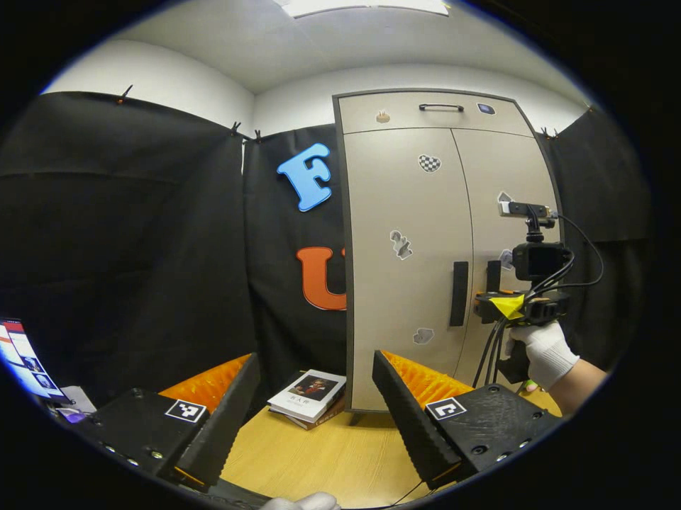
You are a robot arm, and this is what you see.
the spot at (127, 217) distance to camera: 47 cm.
depth of the spot at (276, 323): 98 cm.
the spot at (192, 125) observed depth: 62 cm.
nearer to lens (the spot at (268, 355) / the beige shoe cabinet seen at (414, 212)): The beige shoe cabinet seen at (414, 212).
closest to lens, the black handle seen at (441, 108) or the spot at (311, 426): The black handle seen at (441, 108).
camera depth of the spot at (477, 326): 42 cm.
